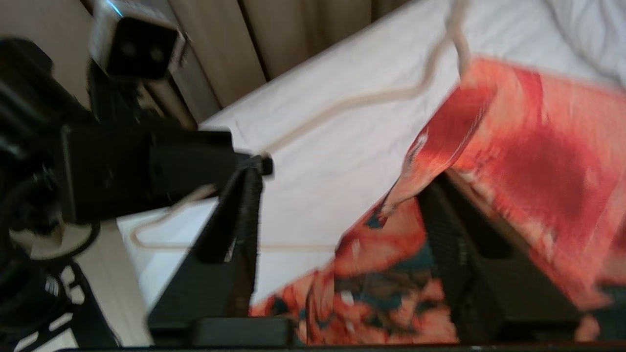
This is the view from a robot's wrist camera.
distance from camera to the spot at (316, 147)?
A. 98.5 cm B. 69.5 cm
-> B. 69.5 cm
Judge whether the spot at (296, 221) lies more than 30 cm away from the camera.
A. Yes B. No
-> A. Yes
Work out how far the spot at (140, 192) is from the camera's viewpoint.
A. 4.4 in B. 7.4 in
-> B. 7.4 in
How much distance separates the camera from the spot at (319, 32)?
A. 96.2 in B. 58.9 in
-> B. 58.9 in
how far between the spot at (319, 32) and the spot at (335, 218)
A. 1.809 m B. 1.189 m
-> B. 1.189 m
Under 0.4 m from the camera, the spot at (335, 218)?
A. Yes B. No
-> B. No
